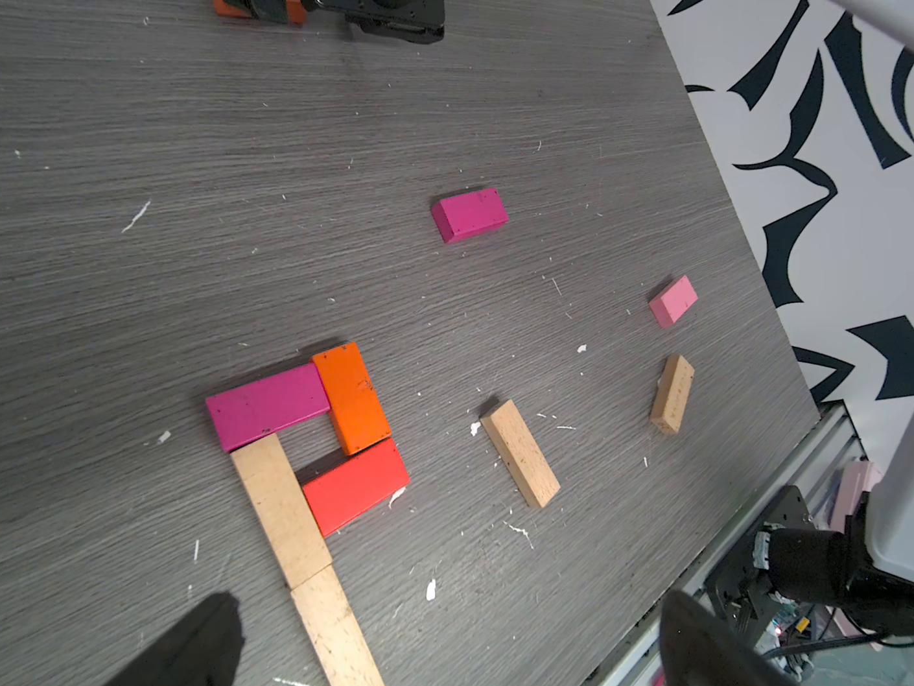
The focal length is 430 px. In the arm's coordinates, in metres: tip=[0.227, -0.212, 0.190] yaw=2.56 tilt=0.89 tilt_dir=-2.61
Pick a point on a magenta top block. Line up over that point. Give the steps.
Magenta top block: pixel (269, 407)
Going straight down, the gripper lands at: (296, 560)
Error right in the picture ≈ -0.022 m
Error up in the picture ≈ 0.075 m
Picture right, in the arm's axes = (cos(yaw), sin(yaw)) = (cos(2.56), sin(2.56)) = (-0.836, 0.549)
Picture up, in the arm's axes = (-sin(yaw), cos(yaw)) = (-0.549, -0.836)
Move = error right * picture right + error up * picture up = -0.022 * (-0.836, 0.549) + 0.075 * (-0.549, -0.836) = (-0.023, -0.075) m
New position = tip + move = (0.227, -0.212) + (-0.023, -0.075) = (0.204, -0.287) m
Length of the move = sqrt((-0.023)^2 + (-0.075)^2) = 0.078 m
Lined up before moving (within 0.02 m)? 0.078 >= 0.02, so no
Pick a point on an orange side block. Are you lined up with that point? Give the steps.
Orange side block: pixel (352, 399)
Going straight down, the gripper lands at: (296, 560)
Error right in the picture ≈ 0.026 m
Error up in the picture ≈ 0.085 m
Picture right, in the arm's axes = (cos(yaw), sin(yaw)) = (cos(2.56), sin(2.56)) = (-0.836, 0.549)
Picture up, in the arm's axes = (-sin(yaw), cos(yaw)) = (-0.549, -0.836)
Move = error right * picture right + error up * picture up = 0.026 * (-0.836, 0.549) + 0.085 * (-0.549, -0.836) = (-0.068, -0.057) m
New position = tip + move = (0.227, -0.212) + (-0.068, -0.057) = (0.159, -0.269) m
Length of the move = sqrt((-0.068)^2 + (-0.057)^2) = 0.089 m
Lined up (within 0.02 m)? 0.089 >= 0.02, so no
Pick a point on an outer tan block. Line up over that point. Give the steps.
Outer tan block: pixel (673, 393)
Going straight down, the gripper lands at: (296, 560)
Error right in the picture ≈ 0.341 m
Error up in the picture ≈ 0.126 m
Picture right, in the arm's axes = (cos(yaw), sin(yaw)) = (cos(2.56), sin(2.56)) = (-0.836, 0.549)
Picture up, in the arm's axes = (-sin(yaw), cos(yaw)) = (-0.549, -0.836)
Move = error right * picture right + error up * picture up = 0.341 * (-0.836, 0.549) + 0.126 * (-0.549, -0.836) = (-0.354, 0.082) m
New position = tip + move = (0.227, -0.212) + (-0.354, 0.082) = (-0.127, -0.130) m
Length of the move = sqrt((-0.354)^2 + 0.082^2) = 0.363 m
Lined up before moving (within 0.02 m)? 0.363 >= 0.02, so no
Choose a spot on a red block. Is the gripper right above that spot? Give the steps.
Red block: pixel (352, 487)
Going straight down, the gripper lands at: (296, 560)
Error right in the picture ≈ 0.029 m
Error up in the picture ≈ 0.036 m
Picture right, in the arm's axes = (cos(yaw), sin(yaw)) = (cos(2.56), sin(2.56)) = (-0.836, 0.549)
Picture up, in the arm's axes = (-sin(yaw), cos(yaw)) = (-0.549, -0.836)
Move = error right * picture right + error up * picture up = 0.029 * (-0.836, 0.549) + 0.036 * (-0.549, -0.836) = (-0.044, -0.014) m
New position = tip + move = (0.227, -0.212) + (-0.044, -0.014) = (0.183, -0.226) m
Length of the move = sqrt((-0.044)^2 + (-0.014)^2) = 0.046 m
Lined up (within 0.02 m)? 0.046 >= 0.02, so no
